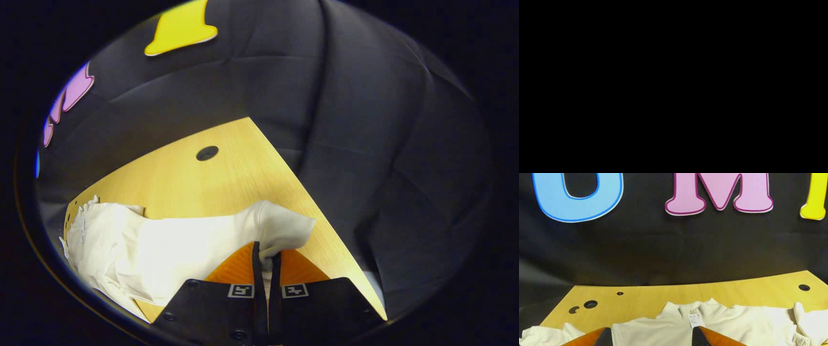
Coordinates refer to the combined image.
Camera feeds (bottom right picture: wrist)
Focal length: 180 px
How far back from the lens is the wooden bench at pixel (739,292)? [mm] approx. 634 millimeters
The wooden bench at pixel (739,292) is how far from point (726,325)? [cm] approx. 22.7 centimeters
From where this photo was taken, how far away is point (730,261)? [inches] approx. 24.4 inches
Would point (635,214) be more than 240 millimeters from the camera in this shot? yes
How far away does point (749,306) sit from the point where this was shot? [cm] approx. 54.4 centimeters
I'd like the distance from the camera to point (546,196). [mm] approx. 404 millimeters
